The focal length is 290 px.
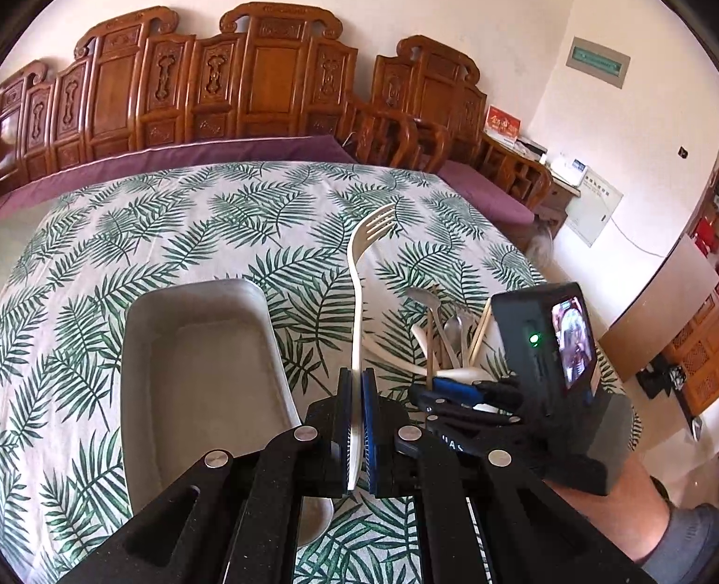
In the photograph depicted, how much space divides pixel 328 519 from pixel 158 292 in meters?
0.214

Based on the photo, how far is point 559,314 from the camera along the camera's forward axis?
0.119 m

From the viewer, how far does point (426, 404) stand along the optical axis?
0.688 feet

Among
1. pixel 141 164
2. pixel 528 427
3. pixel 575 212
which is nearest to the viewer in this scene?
pixel 528 427

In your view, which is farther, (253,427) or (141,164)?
(141,164)

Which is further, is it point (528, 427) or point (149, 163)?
point (149, 163)

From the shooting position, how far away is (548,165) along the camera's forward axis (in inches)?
58.09

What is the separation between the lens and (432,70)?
1.102 metres

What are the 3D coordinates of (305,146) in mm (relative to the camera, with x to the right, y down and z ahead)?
(-209, -568, 1006)

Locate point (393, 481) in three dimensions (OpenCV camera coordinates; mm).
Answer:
(9, 50, 63)

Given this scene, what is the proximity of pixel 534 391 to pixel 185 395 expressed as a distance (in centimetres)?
24.7

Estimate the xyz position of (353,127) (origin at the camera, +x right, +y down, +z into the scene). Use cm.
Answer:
(-2.2, -68.2, 105.1)

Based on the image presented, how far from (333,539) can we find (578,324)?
0.216m

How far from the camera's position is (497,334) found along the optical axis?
34.6cm

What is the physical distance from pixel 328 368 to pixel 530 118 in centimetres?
216.8

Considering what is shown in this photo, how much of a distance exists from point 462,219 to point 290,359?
48.0 centimetres

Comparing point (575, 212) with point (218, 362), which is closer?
point (218, 362)

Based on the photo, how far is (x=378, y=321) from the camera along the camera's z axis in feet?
1.022

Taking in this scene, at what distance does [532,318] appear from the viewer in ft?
0.383

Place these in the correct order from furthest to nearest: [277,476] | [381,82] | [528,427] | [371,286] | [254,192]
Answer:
1. [381,82]
2. [254,192]
3. [371,286]
4. [528,427]
5. [277,476]

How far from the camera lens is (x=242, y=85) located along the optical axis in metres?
0.877

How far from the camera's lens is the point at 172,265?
0.970ft

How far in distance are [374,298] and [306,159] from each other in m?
0.747
